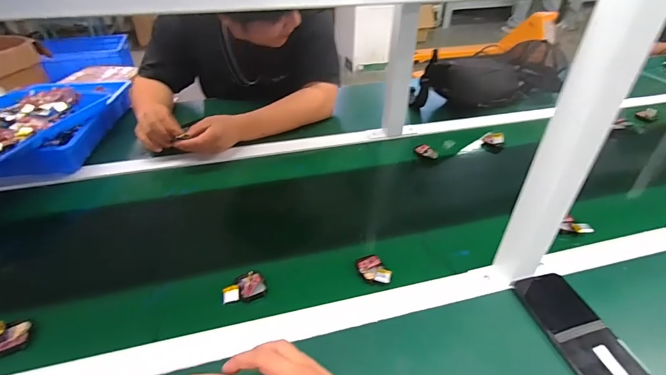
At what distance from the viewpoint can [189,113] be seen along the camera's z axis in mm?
935

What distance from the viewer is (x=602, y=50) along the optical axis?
0.338m

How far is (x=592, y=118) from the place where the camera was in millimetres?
362

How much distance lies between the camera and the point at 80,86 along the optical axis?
890 millimetres

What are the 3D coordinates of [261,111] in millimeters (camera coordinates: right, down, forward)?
(-163, -172, 839)

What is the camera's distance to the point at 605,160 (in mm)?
1261

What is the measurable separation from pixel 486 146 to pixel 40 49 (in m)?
2.641

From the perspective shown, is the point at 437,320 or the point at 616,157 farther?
the point at 616,157

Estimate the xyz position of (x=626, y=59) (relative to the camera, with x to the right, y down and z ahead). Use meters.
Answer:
(0.262, -0.115, 0.330)

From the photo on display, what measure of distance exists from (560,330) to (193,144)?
0.645 meters

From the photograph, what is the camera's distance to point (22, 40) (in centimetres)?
208.1

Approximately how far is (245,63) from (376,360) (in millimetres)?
758

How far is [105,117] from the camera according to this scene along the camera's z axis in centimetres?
80.6

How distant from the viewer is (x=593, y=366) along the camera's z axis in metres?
0.414

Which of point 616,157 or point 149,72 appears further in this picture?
point 616,157

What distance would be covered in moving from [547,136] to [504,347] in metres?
0.253

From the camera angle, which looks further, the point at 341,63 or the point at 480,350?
the point at 341,63

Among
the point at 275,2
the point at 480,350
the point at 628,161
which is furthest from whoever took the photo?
the point at 628,161

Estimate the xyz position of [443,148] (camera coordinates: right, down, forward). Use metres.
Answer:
(0.259, -0.091, 0.863)

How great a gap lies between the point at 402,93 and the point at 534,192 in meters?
0.404

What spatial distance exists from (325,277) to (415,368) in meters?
0.164

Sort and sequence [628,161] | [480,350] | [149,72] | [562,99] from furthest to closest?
[628,161] > [149,72] > [480,350] > [562,99]

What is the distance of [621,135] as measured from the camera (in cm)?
120.6
